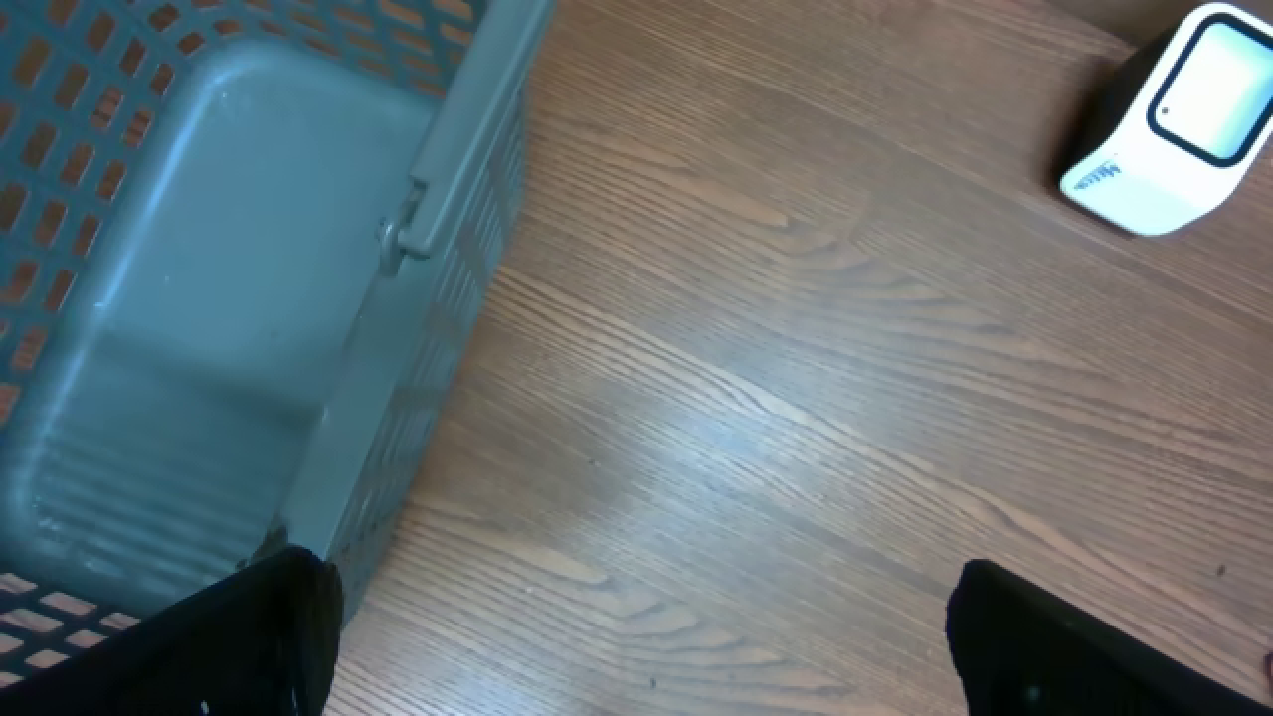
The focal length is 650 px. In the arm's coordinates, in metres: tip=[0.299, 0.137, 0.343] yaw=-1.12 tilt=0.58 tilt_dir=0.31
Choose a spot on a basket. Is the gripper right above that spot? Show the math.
Basket: pixel (199, 299)
Spot straight below the gripper: (591, 468)
Gap right in the image: about -0.263 m
Gap up in the image: about 0.109 m
Image right, in the arm's axes = (cos(yaw), sin(yaw)) = (cos(-1.12), sin(-1.12)) = (0.436, -0.900)
Image up, in the arm's axes = (-sin(yaw), cos(yaw)) = (0.900, 0.436)
Move = gap right * image right + gap up * image up = -0.263 * (0.436, -0.900) + 0.109 * (0.900, 0.436) = (-0.017, 0.284) m
New position = tip + move = (0.299, 0.137) + (-0.017, 0.284) = (0.282, 0.421) m
Length of the move = sqrt((-0.017)^2 + 0.284^2) = 0.285 m
Lined up (within 0.02 m)? 0.285 >= 0.02, so no
